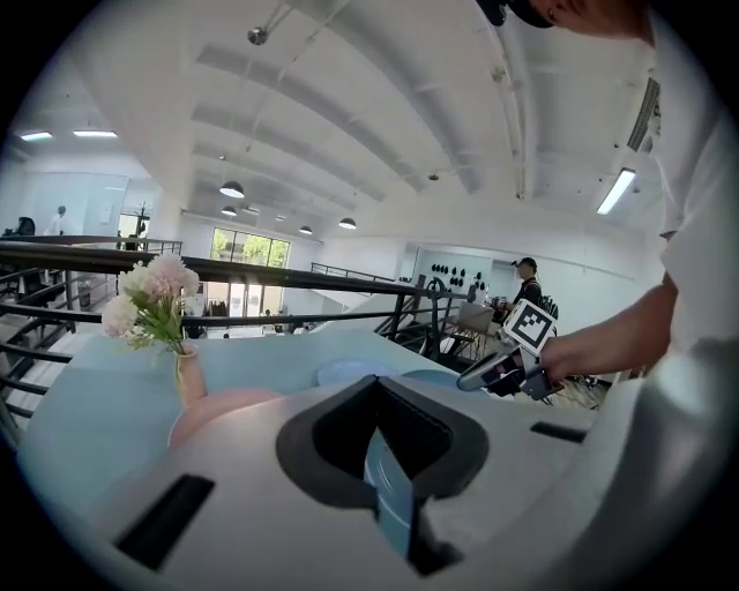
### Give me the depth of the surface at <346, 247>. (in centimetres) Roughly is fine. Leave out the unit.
636

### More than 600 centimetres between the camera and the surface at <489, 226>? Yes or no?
no

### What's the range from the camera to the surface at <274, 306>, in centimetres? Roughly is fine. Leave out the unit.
665

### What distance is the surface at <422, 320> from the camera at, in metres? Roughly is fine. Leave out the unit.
5.00

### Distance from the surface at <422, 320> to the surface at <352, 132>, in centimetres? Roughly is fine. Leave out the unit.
493

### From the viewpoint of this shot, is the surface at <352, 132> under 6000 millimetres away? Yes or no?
yes

